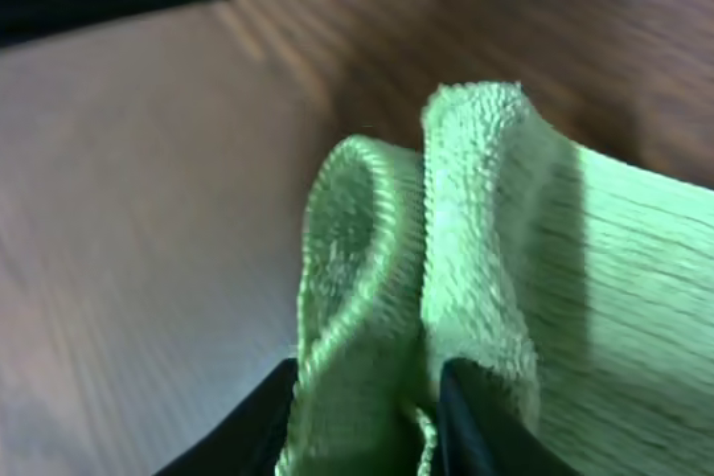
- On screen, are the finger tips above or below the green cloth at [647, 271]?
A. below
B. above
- A
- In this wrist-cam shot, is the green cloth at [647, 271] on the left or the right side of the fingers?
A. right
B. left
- A
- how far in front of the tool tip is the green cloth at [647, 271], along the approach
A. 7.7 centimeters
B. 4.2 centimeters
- B
